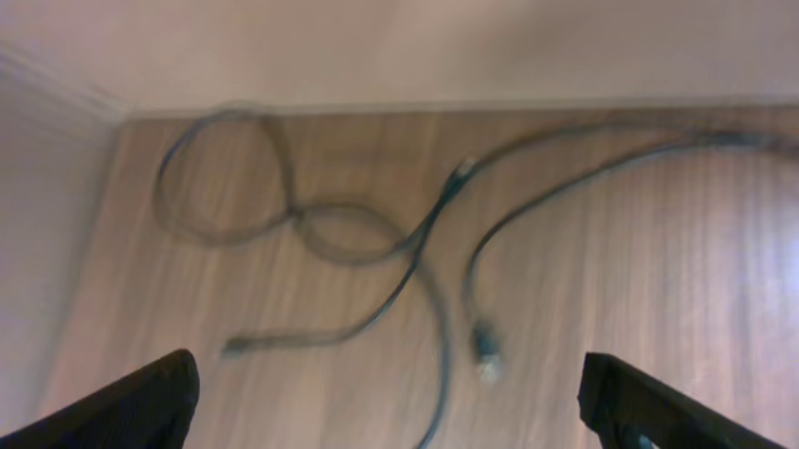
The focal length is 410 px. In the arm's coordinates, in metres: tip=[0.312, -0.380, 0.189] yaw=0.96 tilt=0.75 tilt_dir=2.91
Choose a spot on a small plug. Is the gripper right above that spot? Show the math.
Small plug: pixel (483, 341)
Going straight down, the gripper lands at: (492, 345)
Error right in the picture ≈ -0.007 m
Error up in the picture ≈ 0.003 m
Picture right, in the arm's axes = (cos(yaw), sin(yaw)) = (cos(0.96), sin(0.96)) = (0.574, 0.819)
Picture up, in the arm's axes = (-sin(yaw), cos(yaw)) = (-0.819, 0.574)
Move = error right × picture right + error up × picture up = -0.007 × (0.574, 0.819) + 0.003 × (-0.819, 0.574) = (-0.006, -0.004) m
Goal = tip + move = (0.312, -0.380) + (-0.006, -0.004) = (0.306, -0.384) m
Distance to move = √((-0.006)² + (-0.004)²) = 0.007 m
Lined up (within 0.02 m)? 0.007 < 0.02, so yes
